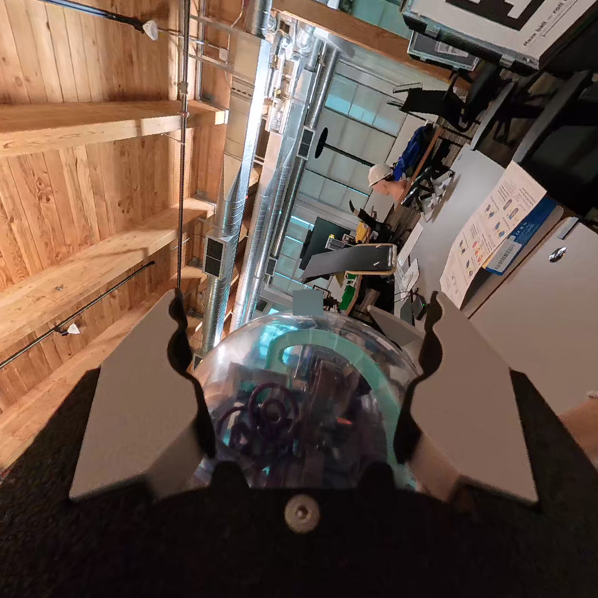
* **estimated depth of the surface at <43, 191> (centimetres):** 241.1
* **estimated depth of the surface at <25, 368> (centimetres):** 282.8
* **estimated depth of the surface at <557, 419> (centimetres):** 6.8
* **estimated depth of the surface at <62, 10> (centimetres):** 210.4
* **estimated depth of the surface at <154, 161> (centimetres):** 349.9
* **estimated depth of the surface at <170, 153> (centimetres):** 370.9
